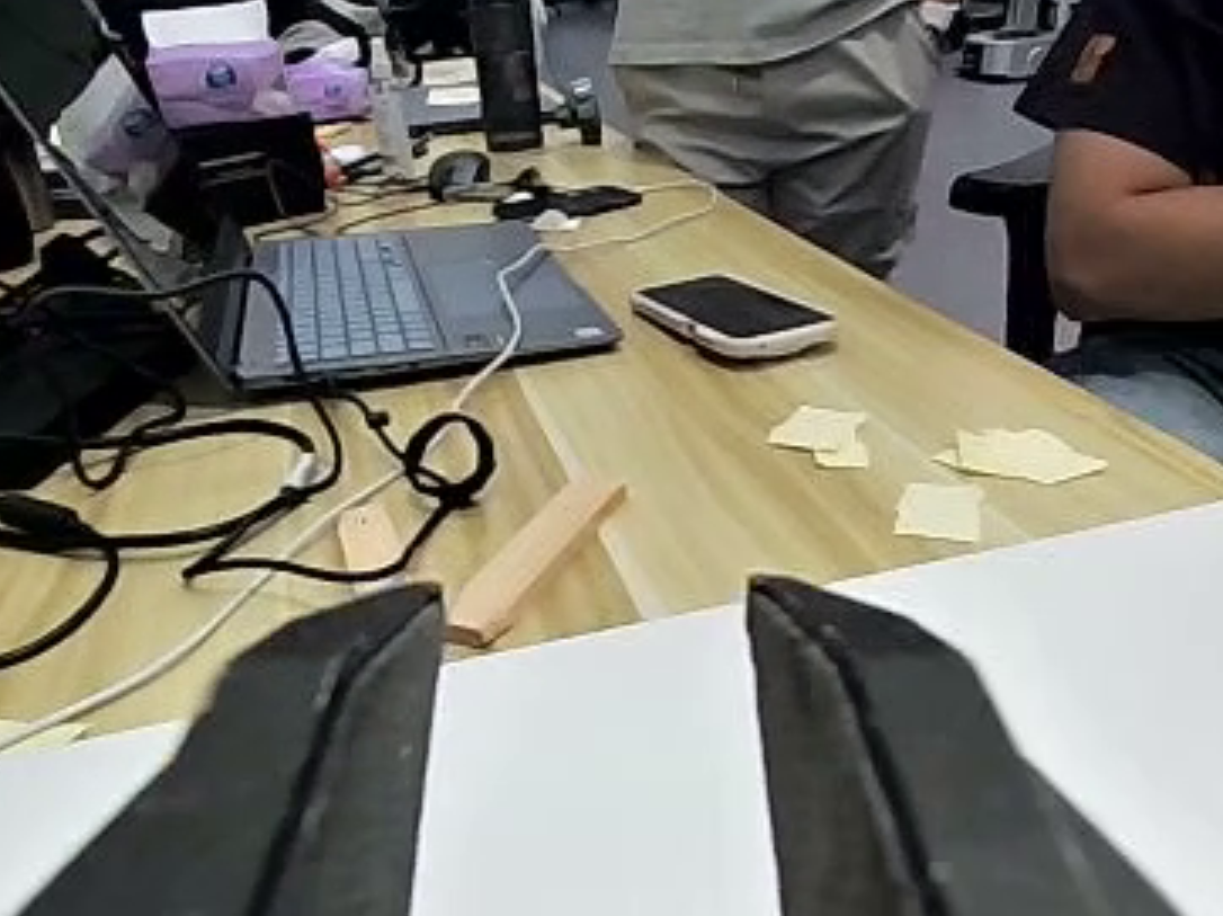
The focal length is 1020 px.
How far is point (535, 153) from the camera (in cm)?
123.8
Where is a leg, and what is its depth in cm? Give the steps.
Location: (853, 103)
Edges: (785, 126), (922, 145)
Size in the image = √((922 − 785)² + (145 − 126)²) = 138 px
Real size ≈ 15.8 cm
Distance from the camera = focal length × real size ÷ size in the image = 1020 × 15.8 ÷ 138 = 116.8 cm
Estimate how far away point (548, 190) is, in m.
1.053
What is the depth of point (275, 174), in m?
1.023
